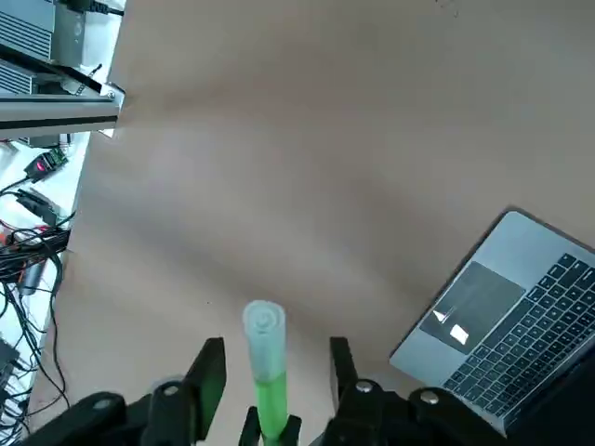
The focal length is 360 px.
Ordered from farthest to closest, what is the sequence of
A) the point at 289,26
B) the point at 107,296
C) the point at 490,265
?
the point at 107,296 → the point at 490,265 → the point at 289,26

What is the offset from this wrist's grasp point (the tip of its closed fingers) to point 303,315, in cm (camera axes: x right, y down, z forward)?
(1.7, 10.0, 45.7)

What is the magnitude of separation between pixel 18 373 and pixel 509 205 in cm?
111.2

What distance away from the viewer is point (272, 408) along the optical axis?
0.444 ft

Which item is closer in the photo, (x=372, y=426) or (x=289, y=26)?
(x=372, y=426)

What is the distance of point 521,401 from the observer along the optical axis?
22.08 inches

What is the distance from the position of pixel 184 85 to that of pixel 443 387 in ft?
2.066

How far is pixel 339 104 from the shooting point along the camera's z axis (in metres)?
0.488

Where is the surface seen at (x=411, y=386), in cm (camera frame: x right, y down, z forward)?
(19.0, 27.3, 60.5)

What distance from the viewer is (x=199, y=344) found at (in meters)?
0.691

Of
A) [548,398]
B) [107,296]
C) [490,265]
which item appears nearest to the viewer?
[490,265]

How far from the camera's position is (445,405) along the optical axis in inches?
3.76

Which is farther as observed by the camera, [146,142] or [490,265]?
[146,142]

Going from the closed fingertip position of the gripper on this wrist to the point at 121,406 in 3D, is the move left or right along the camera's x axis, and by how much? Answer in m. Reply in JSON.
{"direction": "left", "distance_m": 0.044}

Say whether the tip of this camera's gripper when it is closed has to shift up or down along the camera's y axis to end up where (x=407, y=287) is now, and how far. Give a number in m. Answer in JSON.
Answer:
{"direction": "down", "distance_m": 0.042}

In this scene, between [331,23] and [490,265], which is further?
[490,265]

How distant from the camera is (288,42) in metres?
0.479

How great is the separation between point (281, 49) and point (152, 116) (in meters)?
0.229

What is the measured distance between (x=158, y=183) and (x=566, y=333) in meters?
0.658

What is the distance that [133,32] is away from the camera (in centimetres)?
52.6

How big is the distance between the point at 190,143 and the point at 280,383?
0.498 meters

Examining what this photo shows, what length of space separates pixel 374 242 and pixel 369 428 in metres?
0.470

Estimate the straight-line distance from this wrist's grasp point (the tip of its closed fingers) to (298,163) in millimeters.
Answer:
400

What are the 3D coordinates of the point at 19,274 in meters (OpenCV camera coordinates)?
(-0.567, 0.101, 0.724)

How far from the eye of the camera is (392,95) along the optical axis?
0.468 metres

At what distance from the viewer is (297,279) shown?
592 millimetres

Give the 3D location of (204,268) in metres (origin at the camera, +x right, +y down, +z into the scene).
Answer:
(-0.164, 0.078, 0.631)
